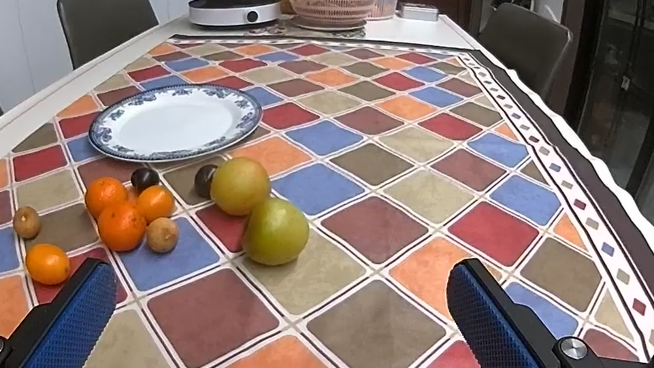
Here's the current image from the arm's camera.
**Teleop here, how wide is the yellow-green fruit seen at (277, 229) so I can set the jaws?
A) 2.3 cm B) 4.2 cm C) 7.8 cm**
B) 4.2 cm

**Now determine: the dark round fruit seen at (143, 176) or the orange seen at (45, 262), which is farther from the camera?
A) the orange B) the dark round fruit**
B) the dark round fruit

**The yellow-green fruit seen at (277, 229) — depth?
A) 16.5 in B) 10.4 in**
B) 10.4 in

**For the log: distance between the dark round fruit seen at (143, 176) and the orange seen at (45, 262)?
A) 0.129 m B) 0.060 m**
A) 0.129 m

